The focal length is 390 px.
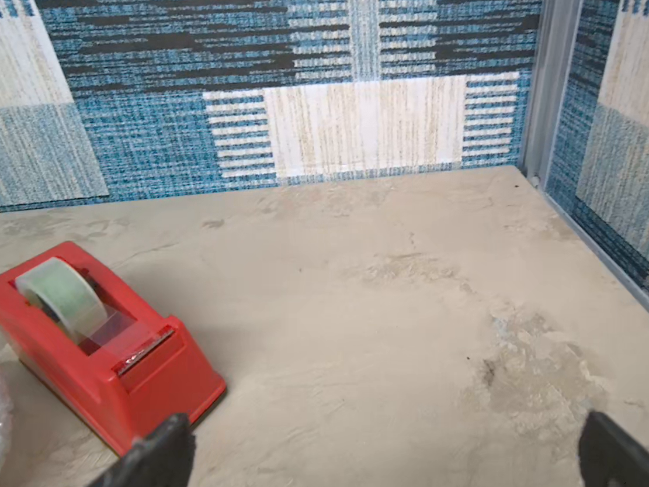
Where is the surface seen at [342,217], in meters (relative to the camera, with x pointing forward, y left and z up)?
(0.432, -0.022, 0.028)

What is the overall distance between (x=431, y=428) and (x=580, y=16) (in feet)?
1.446

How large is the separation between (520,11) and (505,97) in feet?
0.312

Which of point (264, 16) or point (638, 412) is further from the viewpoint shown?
point (264, 16)

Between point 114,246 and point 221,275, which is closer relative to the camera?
point 221,275

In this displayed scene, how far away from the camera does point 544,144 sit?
480 millimetres

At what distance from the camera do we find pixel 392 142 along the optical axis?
514mm

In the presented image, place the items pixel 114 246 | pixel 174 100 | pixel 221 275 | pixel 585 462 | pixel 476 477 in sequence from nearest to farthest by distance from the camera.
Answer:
pixel 585 462 → pixel 476 477 → pixel 221 275 → pixel 114 246 → pixel 174 100

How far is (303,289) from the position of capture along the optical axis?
0.351 meters

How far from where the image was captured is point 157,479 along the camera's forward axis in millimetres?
90

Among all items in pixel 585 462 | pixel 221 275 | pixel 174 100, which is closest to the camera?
pixel 585 462

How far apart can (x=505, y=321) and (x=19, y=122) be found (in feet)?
1.858

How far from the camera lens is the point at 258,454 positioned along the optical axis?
24.6 centimetres

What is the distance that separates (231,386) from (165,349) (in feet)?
0.210

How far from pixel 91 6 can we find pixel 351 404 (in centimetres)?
45.9

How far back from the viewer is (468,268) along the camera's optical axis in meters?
0.345

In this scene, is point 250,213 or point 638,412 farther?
point 250,213

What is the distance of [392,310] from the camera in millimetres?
319

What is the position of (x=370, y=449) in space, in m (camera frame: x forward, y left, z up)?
(0.237, -0.029, -0.112)

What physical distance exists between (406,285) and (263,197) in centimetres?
22.1

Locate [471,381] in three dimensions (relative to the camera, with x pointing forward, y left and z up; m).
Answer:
(0.259, -0.100, -0.087)

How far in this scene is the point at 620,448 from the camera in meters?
0.075

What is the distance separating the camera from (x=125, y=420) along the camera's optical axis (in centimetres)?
23.0
